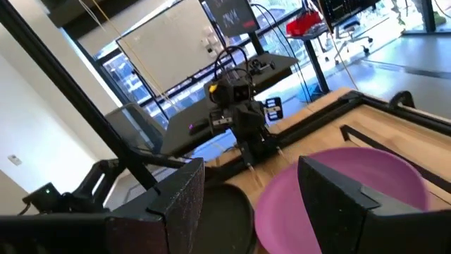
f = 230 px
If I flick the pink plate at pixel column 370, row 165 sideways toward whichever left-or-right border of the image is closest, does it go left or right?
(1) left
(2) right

(2) right

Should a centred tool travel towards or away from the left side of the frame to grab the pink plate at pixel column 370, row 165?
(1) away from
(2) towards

(1) away from

